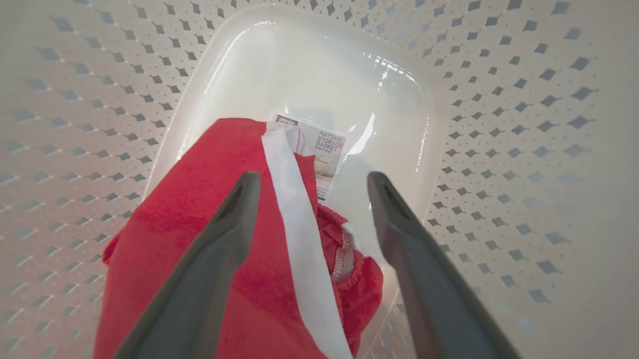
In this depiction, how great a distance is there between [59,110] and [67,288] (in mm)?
97

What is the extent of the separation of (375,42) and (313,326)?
0.181m

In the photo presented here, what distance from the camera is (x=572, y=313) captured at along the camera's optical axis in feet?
0.318

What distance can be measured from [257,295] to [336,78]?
0.152 m

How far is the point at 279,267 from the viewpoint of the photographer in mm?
156

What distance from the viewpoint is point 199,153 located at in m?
0.181

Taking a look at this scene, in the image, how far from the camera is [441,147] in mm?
191

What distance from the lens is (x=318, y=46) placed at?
204 mm

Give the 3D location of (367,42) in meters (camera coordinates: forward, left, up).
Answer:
(0.196, -0.034, 0.097)

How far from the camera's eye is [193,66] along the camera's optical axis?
0.626 feet

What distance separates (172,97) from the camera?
18.8 cm

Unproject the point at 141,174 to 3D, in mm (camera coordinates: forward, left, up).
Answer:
(187, 117, 3)

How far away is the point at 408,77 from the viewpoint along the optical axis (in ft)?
0.658

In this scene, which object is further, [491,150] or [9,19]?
[491,150]

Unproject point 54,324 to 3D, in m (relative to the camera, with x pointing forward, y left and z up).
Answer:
(0.143, 0.134, -0.074)

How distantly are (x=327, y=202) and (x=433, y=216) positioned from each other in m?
0.072

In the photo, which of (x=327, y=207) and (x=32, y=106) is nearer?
(x=32, y=106)

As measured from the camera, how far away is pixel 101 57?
0.423 feet

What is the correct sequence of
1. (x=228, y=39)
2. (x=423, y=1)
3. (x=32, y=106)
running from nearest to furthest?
(x=32, y=106) → (x=423, y=1) → (x=228, y=39)

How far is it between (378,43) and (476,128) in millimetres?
88

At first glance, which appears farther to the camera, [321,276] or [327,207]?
[327,207]

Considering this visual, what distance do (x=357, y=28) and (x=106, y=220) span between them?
202 mm

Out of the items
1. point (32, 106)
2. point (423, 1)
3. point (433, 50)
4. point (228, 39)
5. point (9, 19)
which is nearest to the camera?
point (9, 19)
